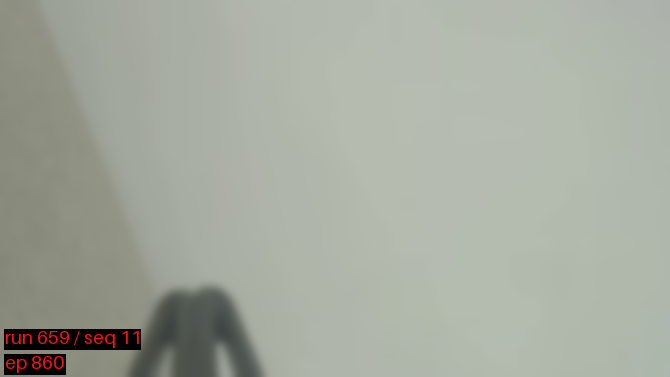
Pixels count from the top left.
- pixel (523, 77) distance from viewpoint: 56.7 cm.
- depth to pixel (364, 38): 54.2 cm.
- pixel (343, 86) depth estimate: 55.6 cm.
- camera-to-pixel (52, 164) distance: 28.7 cm.
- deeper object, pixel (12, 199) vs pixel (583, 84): Pixel (583, 84).
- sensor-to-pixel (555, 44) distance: 55.7 cm.
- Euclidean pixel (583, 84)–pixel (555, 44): 4.7 cm.
